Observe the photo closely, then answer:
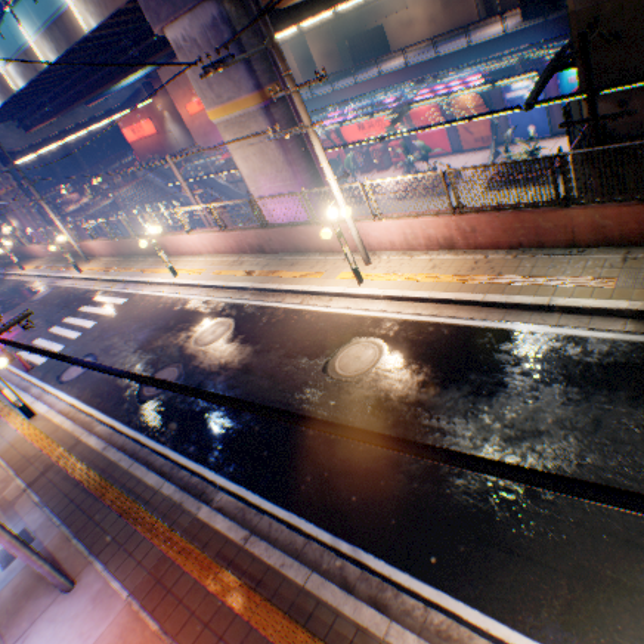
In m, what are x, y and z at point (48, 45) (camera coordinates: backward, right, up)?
(-21.42, -12.43, 12.65)

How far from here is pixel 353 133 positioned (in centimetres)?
3975

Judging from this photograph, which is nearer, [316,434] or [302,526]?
[302,526]

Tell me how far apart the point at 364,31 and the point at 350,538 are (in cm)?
6126

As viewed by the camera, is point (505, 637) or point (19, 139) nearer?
point (505, 637)

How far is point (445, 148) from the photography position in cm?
3565

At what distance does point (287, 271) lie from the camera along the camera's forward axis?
15.6 meters

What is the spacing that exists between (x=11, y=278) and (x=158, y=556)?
34.2 m

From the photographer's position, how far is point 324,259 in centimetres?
1516

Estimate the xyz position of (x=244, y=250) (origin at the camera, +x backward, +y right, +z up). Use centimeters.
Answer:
(-1833, -296, 281)

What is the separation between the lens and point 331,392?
33.2 feet

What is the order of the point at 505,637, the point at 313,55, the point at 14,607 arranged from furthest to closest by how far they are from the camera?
1. the point at 313,55
2. the point at 14,607
3. the point at 505,637

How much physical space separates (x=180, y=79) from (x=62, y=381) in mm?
38952

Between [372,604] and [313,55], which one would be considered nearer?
[372,604]

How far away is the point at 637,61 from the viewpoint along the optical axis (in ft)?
52.0

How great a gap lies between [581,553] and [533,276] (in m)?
5.80

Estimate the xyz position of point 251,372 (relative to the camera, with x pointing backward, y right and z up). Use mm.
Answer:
(-12008, -1719, -1241)

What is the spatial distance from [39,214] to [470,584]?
4311cm

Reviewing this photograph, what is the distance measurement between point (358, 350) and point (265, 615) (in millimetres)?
5560

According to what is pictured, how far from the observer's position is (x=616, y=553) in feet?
18.4

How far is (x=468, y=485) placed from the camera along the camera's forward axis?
7100mm

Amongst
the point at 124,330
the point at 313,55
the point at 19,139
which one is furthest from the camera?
the point at 313,55

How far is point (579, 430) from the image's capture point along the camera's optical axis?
7.00 metres
